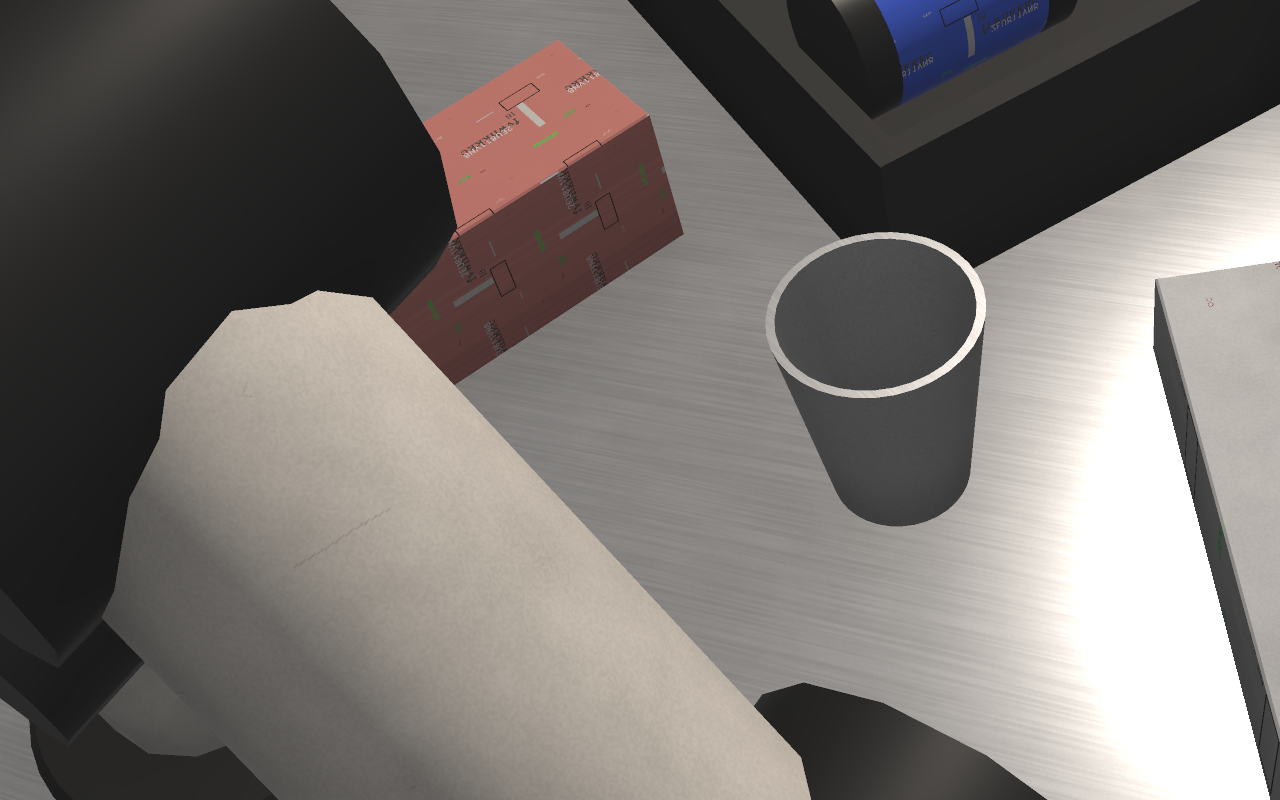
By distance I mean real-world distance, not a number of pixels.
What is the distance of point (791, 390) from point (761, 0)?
0.30 metres

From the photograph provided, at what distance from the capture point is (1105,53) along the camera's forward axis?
23.37 inches

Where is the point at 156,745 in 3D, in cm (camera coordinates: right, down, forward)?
(-15.8, 11.3, 53.5)

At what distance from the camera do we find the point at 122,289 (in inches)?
10.79

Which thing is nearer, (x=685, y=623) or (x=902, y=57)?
(x=685, y=623)

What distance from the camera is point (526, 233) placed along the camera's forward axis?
0.64m

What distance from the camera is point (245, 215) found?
288 mm

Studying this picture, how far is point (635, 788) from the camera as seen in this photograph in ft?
0.97

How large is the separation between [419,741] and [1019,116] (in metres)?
0.39

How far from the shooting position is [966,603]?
0.55 meters

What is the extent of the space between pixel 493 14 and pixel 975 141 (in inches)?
12.28

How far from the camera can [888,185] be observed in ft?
1.93

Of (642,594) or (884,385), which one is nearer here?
(642,594)

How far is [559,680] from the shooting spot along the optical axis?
0.30m

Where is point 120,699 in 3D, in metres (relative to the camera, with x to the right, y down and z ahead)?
(-0.162, 0.094, 0.511)

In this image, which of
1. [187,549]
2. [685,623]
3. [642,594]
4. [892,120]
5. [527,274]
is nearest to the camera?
[187,549]

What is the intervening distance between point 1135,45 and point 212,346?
420 mm

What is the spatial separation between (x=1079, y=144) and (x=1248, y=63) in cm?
7.8

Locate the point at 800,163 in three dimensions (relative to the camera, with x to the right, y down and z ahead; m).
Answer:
(0.065, -0.096, 0.667)

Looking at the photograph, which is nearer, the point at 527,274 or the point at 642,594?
the point at 642,594

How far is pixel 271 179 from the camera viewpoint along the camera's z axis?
290 millimetres

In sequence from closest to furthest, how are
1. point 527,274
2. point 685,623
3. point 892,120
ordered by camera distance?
point 685,623 → point 527,274 → point 892,120

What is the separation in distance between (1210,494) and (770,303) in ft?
0.50
